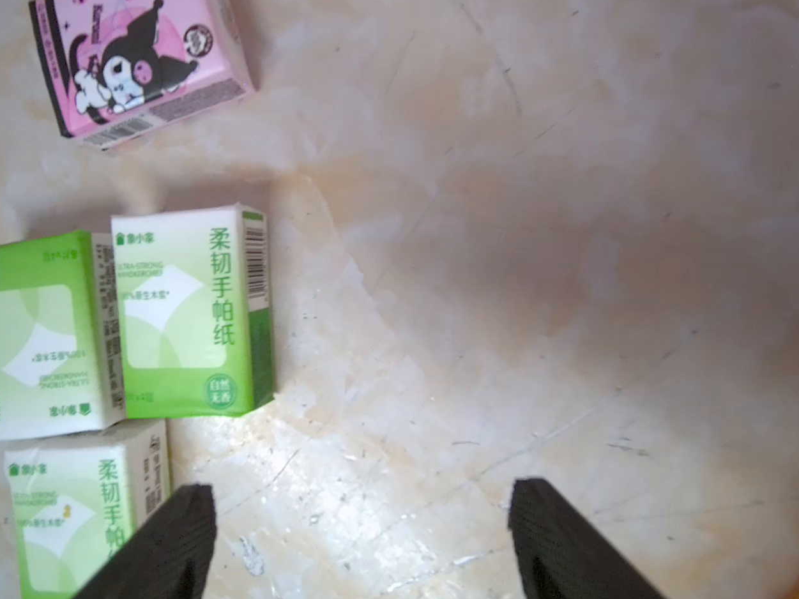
Which way, right or left, is the correct direction to pan the camera to centre the green pack at 189,258?
A. right
B. left
Answer:
B. left
Which way should the wrist camera pan, right or left, to push the pink boxed pack at 142,59 out of the image soonest?
A. left
B. right
Answer:
B. right
